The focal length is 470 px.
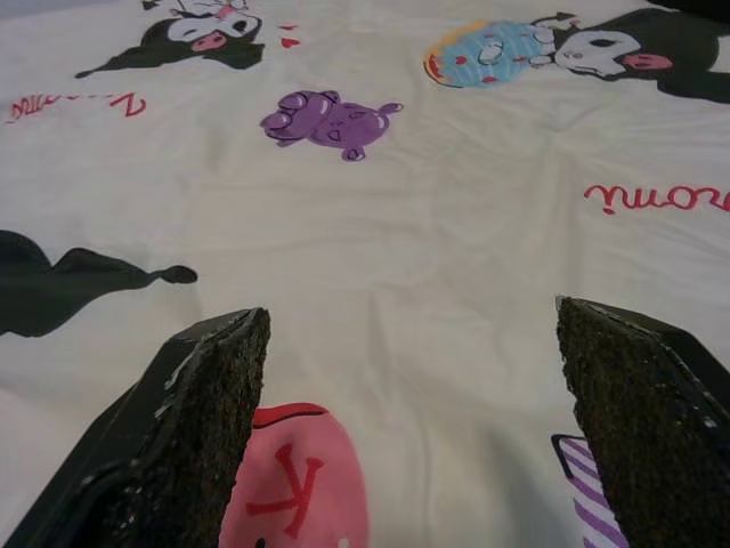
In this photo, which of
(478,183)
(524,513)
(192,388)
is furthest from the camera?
(478,183)

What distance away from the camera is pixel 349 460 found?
174 millimetres

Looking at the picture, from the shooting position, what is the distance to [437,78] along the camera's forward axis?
0.437 m

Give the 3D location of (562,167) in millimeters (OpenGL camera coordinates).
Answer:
(133, 74, -319)

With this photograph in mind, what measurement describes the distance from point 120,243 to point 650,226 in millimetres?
318

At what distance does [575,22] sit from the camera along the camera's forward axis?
0.486m

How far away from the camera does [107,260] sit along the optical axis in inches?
11.07

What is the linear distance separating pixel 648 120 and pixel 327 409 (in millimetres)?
325

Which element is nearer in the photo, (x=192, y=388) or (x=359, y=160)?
(x=192, y=388)

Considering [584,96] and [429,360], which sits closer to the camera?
[429,360]

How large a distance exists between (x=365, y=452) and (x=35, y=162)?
36.7cm

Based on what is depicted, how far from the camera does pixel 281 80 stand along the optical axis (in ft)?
1.481

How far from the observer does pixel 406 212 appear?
0.296 m

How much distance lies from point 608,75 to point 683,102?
0.068m

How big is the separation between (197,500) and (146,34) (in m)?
0.648

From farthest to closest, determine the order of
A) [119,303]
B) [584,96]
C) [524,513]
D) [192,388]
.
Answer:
[584,96] > [119,303] > [524,513] > [192,388]

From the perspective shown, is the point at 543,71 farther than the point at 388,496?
Yes

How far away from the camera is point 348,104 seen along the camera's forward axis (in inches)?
16.11

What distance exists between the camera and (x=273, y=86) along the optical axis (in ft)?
1.456

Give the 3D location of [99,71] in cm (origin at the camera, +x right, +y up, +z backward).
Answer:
(-29.6, 22.6, -51.5)

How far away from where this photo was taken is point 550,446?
0.573 feet

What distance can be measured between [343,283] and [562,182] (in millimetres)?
164

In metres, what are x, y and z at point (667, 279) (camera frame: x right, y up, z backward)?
(0.151, -0.002, -0.236)
